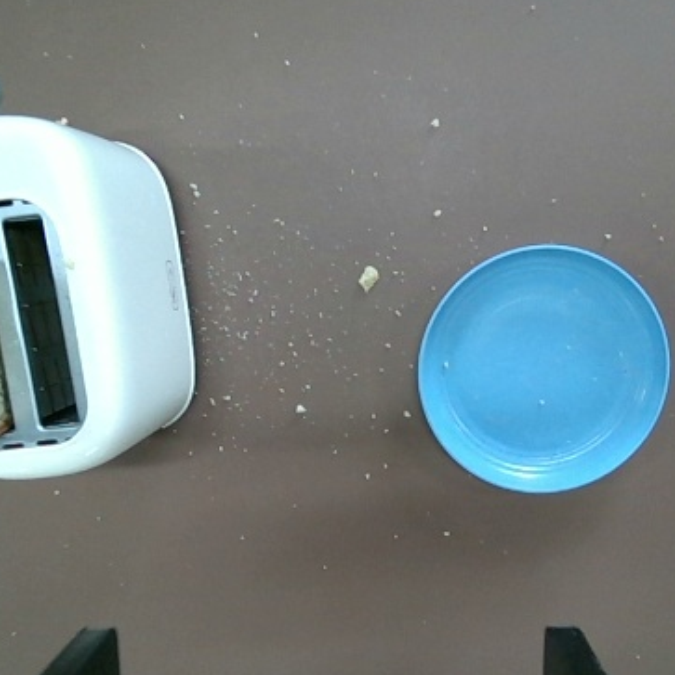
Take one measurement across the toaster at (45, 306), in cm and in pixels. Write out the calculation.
Physical span ~ 21.4 cm
Opposite edges: (13, 115), (73, 471)
Span in pixels = sqrt((73 - 13)**2 + (471 - 115)**2) = 361 px
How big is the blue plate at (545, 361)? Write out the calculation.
Physical span ~ 19.4 cm
Opposite edges: (419, 369), (668, 369)
Span in pixels = 668 - 419 = 249 px
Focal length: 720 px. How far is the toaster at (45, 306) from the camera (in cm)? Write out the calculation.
Distance = focal length * physical span / span in pixels = 720 * 21.4 / 361 = 42.7 cm
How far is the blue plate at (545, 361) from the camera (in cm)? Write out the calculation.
Distance = focal length * physical span / span in pixels = 720 * 19.4 / 249 = 56.1 cm
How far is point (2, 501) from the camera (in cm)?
62.0
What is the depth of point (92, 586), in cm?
63.0
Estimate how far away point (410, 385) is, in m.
0.59
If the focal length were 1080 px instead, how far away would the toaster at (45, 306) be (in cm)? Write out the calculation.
Distance = focal length * physical span / span in pixels = 1080 * 21.4 / 361 = 64.0 cm
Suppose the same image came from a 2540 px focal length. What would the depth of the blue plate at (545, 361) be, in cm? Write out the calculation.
Distance = focal length * physical span / span in pixels = 2540 * 19.4 / 249 = 197.9 cm
